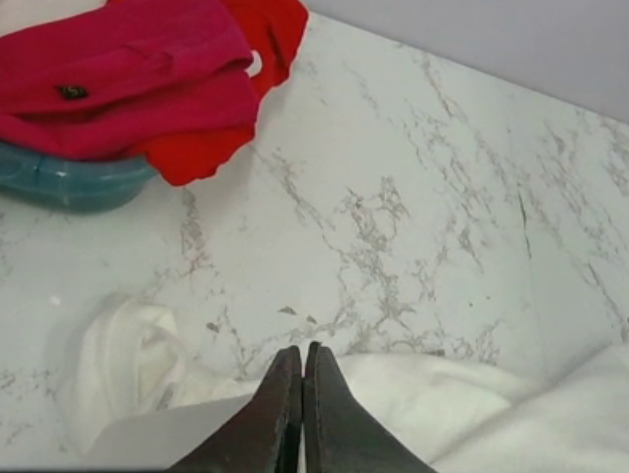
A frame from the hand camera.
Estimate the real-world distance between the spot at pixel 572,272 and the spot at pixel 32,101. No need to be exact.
51 centimetres

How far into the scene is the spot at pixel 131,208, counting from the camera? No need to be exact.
50 centimetres

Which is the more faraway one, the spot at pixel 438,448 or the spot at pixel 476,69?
The spot at pixel 476,69

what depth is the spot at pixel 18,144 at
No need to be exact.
39 centimetres

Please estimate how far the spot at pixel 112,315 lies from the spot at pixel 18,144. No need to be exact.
13 centimetres

